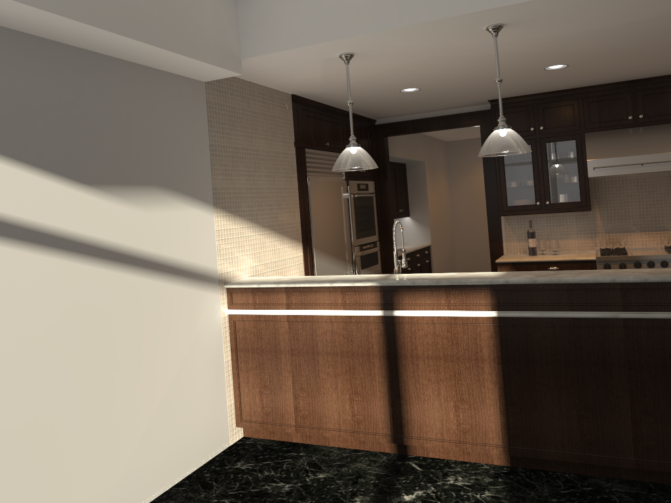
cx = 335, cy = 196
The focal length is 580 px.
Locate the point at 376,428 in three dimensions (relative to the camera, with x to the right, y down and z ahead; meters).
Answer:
(0.25, 1.44, 3.59)

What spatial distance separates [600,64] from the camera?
190 inches

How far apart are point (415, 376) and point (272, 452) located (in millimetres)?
1107

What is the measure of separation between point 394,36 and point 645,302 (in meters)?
2.06

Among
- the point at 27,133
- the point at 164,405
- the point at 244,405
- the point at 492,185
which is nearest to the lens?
the point at 27,133

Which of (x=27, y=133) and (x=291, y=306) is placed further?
(x=291, y=306)

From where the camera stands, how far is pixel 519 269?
229 inches

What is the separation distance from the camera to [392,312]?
351 cm

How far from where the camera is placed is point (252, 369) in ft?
13.0

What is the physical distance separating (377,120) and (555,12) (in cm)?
379

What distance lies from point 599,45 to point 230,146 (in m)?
2.77

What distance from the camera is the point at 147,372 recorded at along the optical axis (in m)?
3.28

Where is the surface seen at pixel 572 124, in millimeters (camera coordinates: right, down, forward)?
(2411, -741, 5889)

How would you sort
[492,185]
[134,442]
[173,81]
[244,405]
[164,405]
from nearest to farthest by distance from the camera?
1. [134,442]
2. [164,405]
3. [173,81]
4. [244,405]
5. [492,185]

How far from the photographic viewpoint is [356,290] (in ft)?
11.9

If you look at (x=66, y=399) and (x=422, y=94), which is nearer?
(x=66, y=399)

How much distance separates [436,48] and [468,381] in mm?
2162

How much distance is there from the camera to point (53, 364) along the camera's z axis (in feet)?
8.95

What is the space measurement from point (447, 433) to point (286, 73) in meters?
2.69

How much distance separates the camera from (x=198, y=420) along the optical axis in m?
3.65

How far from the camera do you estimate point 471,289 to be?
333 cm

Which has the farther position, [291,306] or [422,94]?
[422,94]

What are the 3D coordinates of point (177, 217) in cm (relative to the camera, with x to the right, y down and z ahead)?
(-99, 13, 362)
